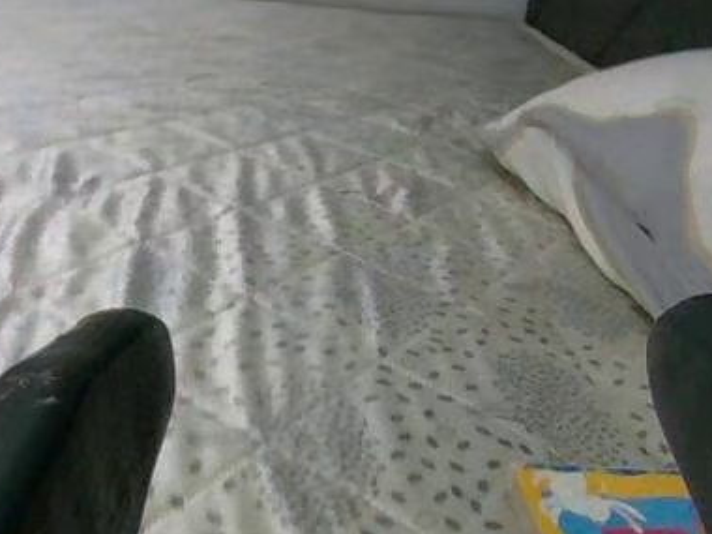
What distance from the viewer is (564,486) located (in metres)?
0.36

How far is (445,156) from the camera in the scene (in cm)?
75.4

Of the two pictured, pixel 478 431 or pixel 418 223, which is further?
pixel 418 223

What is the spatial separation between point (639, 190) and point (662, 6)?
59.9cm

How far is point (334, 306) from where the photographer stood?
484 mm

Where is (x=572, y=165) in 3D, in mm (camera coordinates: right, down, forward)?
(170, -79, 598)

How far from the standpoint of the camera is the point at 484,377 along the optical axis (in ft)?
1.43

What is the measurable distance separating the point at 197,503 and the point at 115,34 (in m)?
0.82

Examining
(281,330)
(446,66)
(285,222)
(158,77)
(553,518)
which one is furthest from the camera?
(446,66)

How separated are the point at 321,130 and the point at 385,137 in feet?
0.21

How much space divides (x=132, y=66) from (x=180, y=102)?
0.13m

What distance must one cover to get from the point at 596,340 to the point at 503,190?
0.781 feet

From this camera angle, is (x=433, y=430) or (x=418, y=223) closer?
(x=433, y=430)

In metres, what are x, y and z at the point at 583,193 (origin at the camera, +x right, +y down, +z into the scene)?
(0.174, -0.055, 0.582)

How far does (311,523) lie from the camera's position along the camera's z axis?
0.33 metres

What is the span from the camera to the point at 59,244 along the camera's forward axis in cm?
51.2

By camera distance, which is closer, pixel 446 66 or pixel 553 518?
pixel 553 518

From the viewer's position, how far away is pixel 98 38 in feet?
3.22

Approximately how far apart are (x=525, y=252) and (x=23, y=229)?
14.42 inches

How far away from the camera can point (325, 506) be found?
1.098ft

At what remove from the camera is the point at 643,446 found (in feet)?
1.32

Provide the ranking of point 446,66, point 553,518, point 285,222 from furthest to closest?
1. point 446,66
2. point 285,222
3. point 553,518

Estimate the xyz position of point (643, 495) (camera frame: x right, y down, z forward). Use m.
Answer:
(0.141, 0.112, 0.364)
